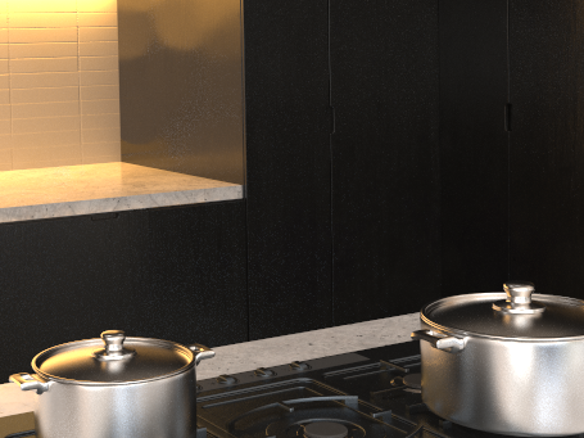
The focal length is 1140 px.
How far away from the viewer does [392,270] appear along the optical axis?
14.6ft

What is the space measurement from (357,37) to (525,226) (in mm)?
904

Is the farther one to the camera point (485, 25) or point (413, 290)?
point (413, 290)

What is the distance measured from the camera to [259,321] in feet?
13.5

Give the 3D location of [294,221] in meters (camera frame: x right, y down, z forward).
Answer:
(0.01, 0.01, 4.16)

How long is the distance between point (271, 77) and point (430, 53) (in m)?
0.73

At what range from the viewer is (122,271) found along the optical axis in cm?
379

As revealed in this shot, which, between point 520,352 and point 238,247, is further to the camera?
point 238,247

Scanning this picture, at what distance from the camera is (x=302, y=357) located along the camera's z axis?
6.21 ft

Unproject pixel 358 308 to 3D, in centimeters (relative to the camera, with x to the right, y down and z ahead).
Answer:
(25, 33, 438)

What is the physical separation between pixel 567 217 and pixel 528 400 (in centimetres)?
264

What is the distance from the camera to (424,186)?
4.49 metres

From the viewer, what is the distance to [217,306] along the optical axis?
4.02 meters

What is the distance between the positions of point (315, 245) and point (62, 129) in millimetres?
1226

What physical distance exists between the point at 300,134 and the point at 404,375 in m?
2.41

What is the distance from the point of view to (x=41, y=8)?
455 centimetres

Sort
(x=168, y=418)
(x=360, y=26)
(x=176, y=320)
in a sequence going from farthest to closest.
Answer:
1. (x=360, y=26)
2. (x=176, y=320)
3. (x=168, y=418)

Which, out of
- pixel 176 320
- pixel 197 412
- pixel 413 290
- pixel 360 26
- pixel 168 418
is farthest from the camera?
pixel 413 290

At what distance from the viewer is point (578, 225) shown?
13.1 ft

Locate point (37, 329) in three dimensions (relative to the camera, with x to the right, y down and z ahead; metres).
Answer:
(-0.82, 0.36, 3.64)

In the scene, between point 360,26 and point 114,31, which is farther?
point 114,31

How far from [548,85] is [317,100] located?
0.80 meters

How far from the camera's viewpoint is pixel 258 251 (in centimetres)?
409
